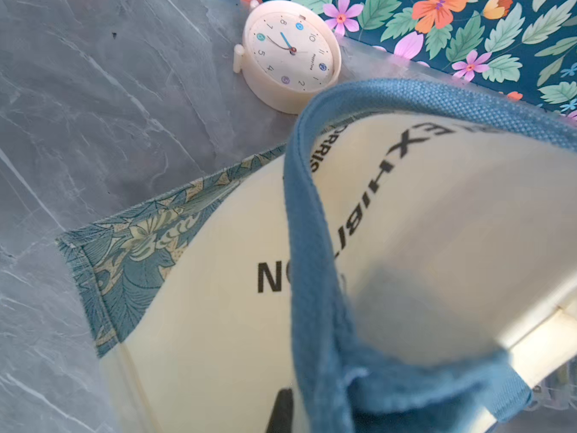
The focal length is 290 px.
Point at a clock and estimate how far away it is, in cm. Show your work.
Pixel: (287, 55)
Opposite edges: (270, 106), (305, 7)
Span in the image = √((305 − 270)² + (106 − 7)²) = 105 px
Real span ≈ 13.0 cm
Distance = focal length × real span / span in the image = 290 × 13.0 / 105 = 35.9 cm
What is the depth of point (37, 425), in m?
0.232
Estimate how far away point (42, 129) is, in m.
0.284
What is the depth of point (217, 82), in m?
0.352
